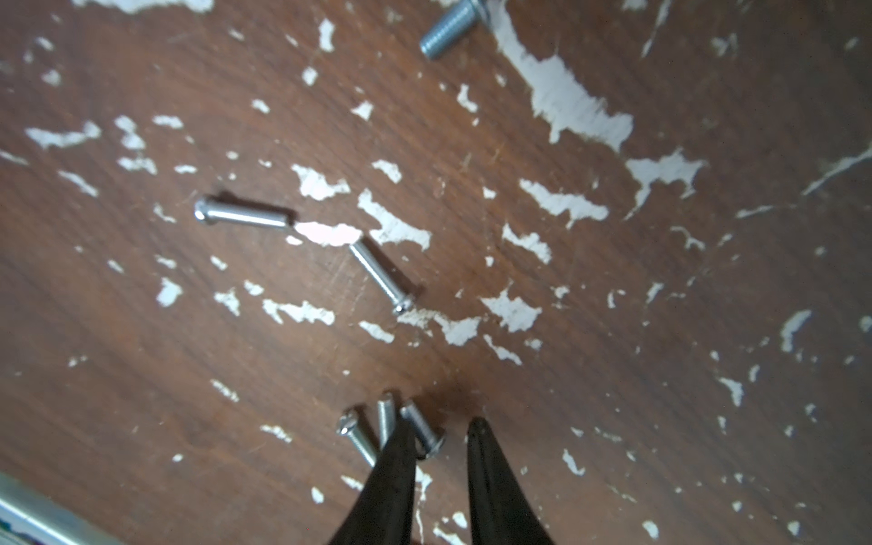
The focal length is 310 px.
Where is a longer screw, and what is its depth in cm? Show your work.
Pixel: (346, 428)
Opposite edges: (342, 414), (366, 461)
Apparent span = sqrt((366 - 342)^2 + (461 - 414)^2) = 53 px
Physical span: about 1.7 cm
Distance from the camera = focal length * physical span / apparent span = 310 * 1.7 / 53 = 9.9 cm
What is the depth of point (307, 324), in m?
0.093
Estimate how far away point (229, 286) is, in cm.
9.1
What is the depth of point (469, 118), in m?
0.076
